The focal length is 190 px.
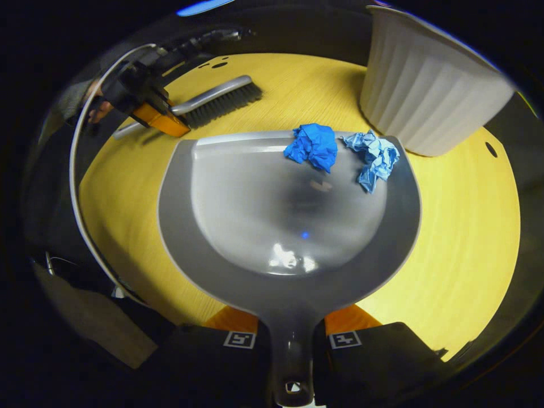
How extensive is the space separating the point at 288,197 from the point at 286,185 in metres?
0.013

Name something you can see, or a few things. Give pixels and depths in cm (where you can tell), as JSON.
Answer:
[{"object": "grey dustpan", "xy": [288, 226], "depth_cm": 15.3}, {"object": "broom", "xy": [214, 102]}, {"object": "white ribbed garbage bin", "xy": [424, 96]}]

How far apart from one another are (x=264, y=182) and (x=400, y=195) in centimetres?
12.5

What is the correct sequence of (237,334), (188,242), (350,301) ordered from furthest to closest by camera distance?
1. (188,242)
2. (350,301)
3. (237,334)

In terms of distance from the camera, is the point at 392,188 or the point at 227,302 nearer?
the point at 227,302

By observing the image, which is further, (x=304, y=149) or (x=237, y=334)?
(x=304, y=149)

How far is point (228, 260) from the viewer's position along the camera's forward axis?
0.486 ft

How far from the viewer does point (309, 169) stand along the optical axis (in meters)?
0.163

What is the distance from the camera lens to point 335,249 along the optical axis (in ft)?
0.464

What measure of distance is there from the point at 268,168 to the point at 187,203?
0.085 meters

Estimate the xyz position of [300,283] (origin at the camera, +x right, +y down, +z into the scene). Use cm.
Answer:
(2.1, 7.0, 12.8)

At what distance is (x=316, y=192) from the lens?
6.20 inches

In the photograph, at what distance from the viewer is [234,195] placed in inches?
6.52

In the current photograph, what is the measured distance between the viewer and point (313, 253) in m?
0.144

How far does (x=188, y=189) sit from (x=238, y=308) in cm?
12.9

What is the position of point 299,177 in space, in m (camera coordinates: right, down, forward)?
(0.025, -0.027, 0.163)

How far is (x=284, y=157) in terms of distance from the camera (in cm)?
16.7

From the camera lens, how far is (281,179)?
0.164 m
